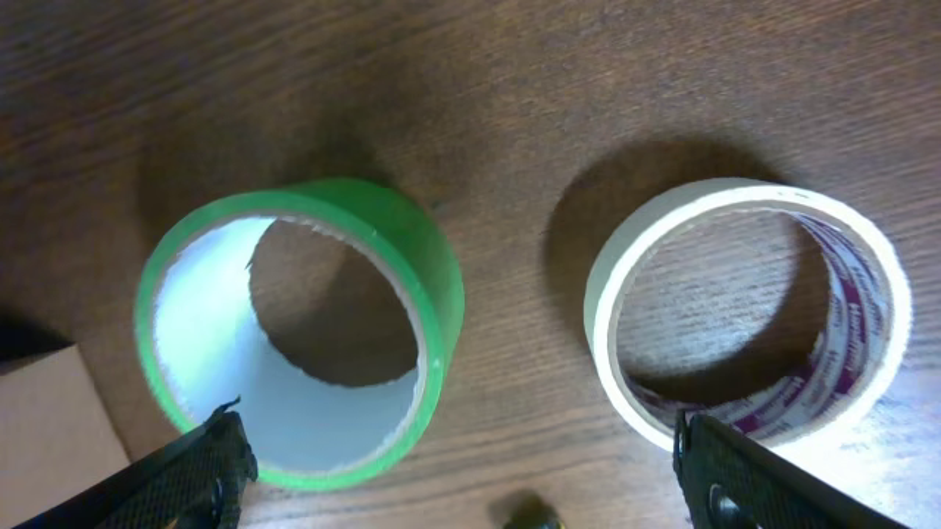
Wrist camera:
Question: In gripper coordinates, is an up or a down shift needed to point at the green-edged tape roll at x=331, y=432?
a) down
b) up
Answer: a) down

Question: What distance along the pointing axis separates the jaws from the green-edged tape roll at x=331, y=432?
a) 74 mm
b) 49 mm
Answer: b) 49 mm

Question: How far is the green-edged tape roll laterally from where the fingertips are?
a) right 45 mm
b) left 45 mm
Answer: b) left 45 mm

